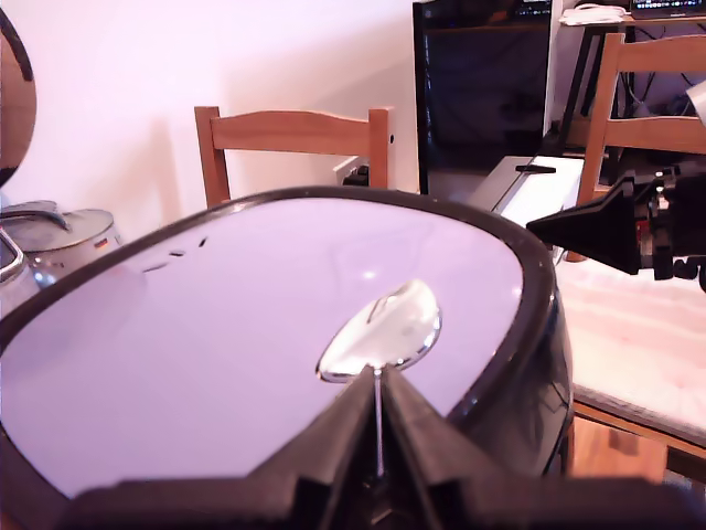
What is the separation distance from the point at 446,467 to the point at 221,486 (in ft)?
0.126

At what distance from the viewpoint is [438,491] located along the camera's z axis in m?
0.069

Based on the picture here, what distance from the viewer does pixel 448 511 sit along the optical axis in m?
0.063

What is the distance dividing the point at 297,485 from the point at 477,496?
20 millimetres

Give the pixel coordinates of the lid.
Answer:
[276,343]

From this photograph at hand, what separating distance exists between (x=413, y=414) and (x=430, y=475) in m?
0.022

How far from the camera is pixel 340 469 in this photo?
0.082 metres

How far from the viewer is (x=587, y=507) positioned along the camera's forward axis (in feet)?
0.173

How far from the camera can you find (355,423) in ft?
0.319

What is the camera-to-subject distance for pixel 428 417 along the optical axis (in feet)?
0.325

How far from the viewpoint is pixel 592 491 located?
55 mm

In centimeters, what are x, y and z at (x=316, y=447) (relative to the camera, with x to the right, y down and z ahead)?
(-0.7, 3.3, 8.9)

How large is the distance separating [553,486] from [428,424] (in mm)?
42

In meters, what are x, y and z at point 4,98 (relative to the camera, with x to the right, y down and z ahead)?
(-0.293, -0.137, 0.416)

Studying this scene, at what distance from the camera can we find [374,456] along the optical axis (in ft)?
0.383
